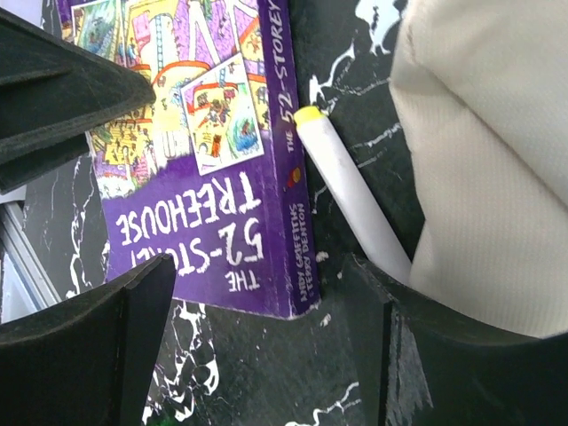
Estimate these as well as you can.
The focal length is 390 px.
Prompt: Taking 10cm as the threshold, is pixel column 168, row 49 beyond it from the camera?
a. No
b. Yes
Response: b

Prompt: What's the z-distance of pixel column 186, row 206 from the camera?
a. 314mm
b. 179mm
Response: b

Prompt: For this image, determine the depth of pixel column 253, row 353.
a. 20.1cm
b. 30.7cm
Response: a

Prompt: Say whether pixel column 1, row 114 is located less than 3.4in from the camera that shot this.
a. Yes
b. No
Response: b

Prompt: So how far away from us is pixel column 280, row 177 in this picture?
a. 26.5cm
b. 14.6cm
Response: b

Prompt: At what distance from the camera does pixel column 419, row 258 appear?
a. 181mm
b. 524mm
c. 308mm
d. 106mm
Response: d

